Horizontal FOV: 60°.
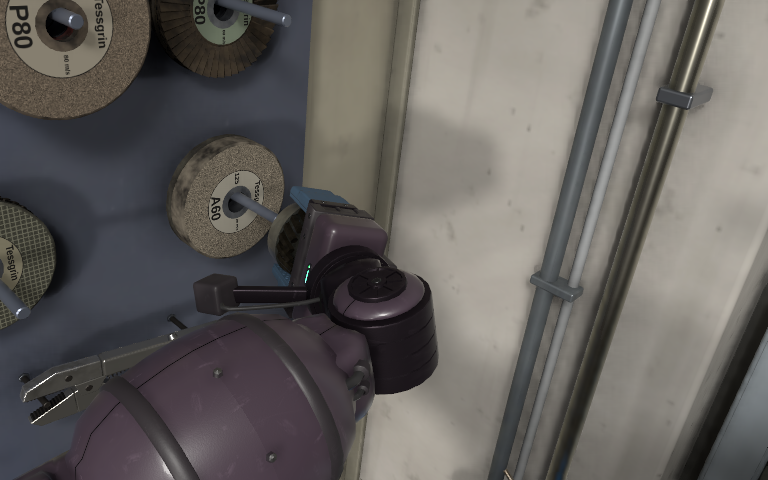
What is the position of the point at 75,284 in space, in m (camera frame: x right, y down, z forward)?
(-0.290, 0.042, 0.625)

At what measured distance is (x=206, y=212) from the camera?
642 millimetres

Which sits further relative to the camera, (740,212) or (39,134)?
(740,212)

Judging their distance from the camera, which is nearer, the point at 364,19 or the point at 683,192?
the point at 683,192

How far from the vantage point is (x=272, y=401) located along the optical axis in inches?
13.61

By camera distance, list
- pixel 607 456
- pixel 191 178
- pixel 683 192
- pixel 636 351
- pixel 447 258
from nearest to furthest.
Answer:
1. pixel 191 178
2. pixel 683 192
3. pixel 636 351
4. pixel 607 456
5. pixel 447 258

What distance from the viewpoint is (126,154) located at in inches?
24.08

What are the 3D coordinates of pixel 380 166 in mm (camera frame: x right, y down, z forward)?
(-5, -102, 926)

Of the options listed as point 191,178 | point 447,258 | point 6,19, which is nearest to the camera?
point 6,19

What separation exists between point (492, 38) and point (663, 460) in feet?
1.72

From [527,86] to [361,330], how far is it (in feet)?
1.44

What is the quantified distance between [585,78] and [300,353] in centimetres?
48.0

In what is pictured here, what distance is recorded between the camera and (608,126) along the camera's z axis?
69.9cm

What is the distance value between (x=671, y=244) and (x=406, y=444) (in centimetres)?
57.3

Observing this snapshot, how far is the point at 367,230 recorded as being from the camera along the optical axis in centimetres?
51.1

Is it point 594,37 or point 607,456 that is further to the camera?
point 607,456

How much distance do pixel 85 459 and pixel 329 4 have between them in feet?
1.86

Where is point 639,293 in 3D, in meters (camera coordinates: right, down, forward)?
(0.280, 0.059, 0.729)

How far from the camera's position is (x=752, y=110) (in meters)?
0.60

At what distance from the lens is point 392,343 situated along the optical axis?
0.42 m

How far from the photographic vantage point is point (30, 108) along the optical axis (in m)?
0.45

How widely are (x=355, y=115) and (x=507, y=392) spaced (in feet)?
1.38

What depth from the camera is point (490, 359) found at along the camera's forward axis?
90.4 centimetres
